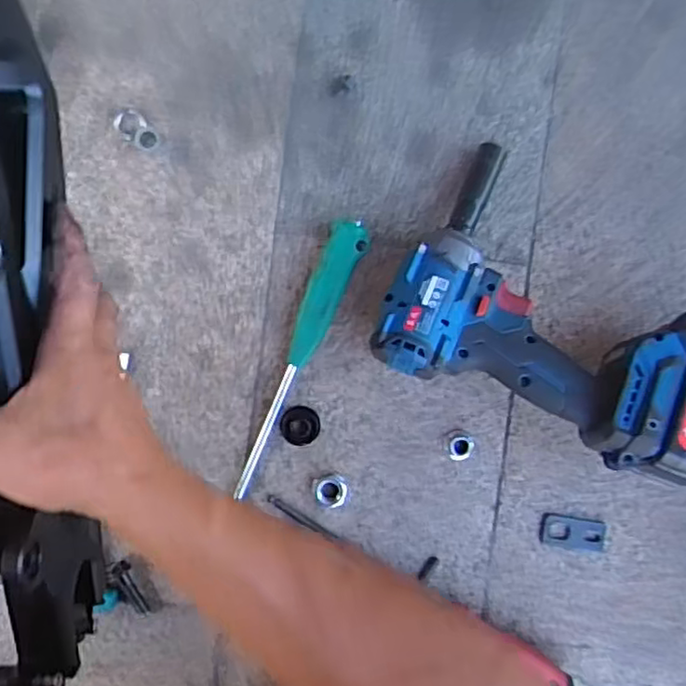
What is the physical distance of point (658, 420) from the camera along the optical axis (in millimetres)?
443

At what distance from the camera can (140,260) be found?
52.5 centimetres

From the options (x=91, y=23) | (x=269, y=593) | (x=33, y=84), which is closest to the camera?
(x=269, y=593)

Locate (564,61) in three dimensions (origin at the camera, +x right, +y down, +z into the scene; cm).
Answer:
(17.4, -22.0, 53.0)

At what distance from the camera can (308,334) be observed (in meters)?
0.518

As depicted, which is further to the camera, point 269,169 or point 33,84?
point 269,169

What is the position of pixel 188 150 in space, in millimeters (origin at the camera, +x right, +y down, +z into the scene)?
(-118, -148, 525)

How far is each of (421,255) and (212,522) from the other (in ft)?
0.833

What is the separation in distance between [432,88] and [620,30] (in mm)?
156

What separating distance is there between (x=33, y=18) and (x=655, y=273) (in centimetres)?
51.8

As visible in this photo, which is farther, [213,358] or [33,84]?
[213,358]

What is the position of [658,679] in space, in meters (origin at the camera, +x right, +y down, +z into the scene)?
(0.261, 0.278, 0.552)

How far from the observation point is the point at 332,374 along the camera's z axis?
1.758ft

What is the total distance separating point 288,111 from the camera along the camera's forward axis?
20.54 inches

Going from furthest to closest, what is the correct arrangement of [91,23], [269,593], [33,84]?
[91,23], [33,84], [269,593]

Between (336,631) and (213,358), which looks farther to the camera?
(213,358)

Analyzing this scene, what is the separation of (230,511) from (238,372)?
0.227 m

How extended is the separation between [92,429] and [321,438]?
0.255m

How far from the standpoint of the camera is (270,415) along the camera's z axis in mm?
533

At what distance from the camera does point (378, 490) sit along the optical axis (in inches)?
21.22

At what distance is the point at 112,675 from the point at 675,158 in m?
0.603

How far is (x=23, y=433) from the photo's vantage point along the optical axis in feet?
0.977

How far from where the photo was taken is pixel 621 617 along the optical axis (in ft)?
1.811
